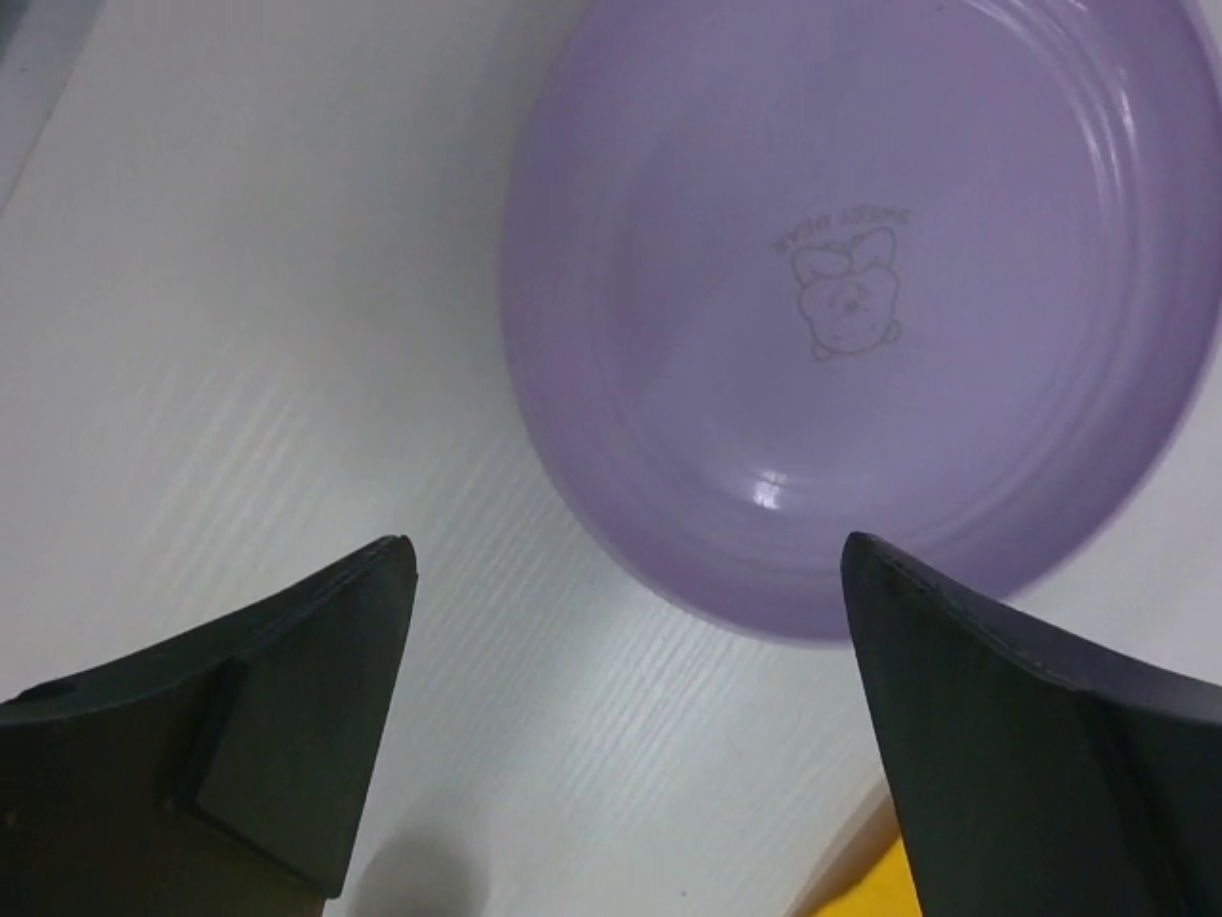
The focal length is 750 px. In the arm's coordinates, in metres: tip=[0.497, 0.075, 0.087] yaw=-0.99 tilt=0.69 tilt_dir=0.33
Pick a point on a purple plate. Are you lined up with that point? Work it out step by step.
Purple plate: at (860, 287)
Spot straight below the gripper: (590, 494)
Gap right in the picture ≈ 0.079 m
Gap up in the picture ≈ 0.053 m
Picture right, in the arm's axes = (cos(yaw), sin(yaw)) = (cos(-0.99), sin(-0.99)) = (0.549, -0.836)
Picture up, in the arm's axes = (-sin(yaw), cos(yaw)) = (0.836, 0.549)
Move = gap right * picture right + gap up * picture up = 0.079 * (0.549, -0.836) + 0.053 * (0.836, 0.549) = (0.088, -0.037) m
Goal = tip + move = (0.497, 0.075) + (0.088, -0.037) = (0.585, 0.038) m
Distance to move = sqrt(0.088^2 + (-0.037)^2) = 0.095 m
Lined up (within 0.02 m)? 0.095 >= 0.02, so no
